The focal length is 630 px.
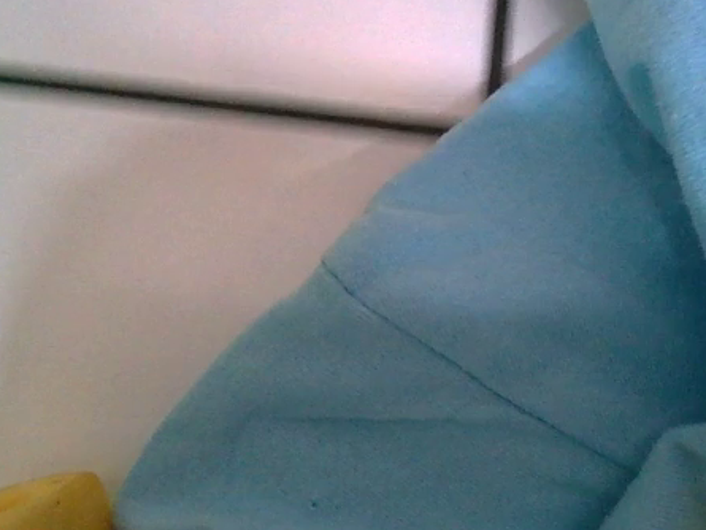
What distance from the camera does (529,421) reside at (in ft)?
0.30

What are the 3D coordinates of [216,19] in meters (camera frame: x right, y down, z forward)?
(-0.023, -0.042, 0.109)

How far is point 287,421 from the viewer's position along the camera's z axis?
93 millimetres

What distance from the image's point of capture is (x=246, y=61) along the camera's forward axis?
108 mm

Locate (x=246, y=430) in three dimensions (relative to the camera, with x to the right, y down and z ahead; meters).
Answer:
(-0.015, 0.024, 0.093)

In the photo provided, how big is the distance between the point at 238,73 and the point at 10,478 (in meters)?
0.07

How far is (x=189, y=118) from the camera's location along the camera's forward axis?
0.11 meters

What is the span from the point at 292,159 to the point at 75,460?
0.06m

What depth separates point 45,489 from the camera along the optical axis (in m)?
0.09

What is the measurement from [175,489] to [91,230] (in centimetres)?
4.3

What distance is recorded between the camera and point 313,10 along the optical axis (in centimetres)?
10.9

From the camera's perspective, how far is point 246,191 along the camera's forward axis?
0.343 ft

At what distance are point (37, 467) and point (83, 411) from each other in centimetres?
1.1

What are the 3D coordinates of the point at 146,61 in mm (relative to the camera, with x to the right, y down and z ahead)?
(-34, -34, 109)

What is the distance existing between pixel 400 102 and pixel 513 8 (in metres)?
0.03

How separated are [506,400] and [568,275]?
0.02 metres

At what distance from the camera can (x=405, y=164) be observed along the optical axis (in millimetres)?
104

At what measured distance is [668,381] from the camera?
0.300ft
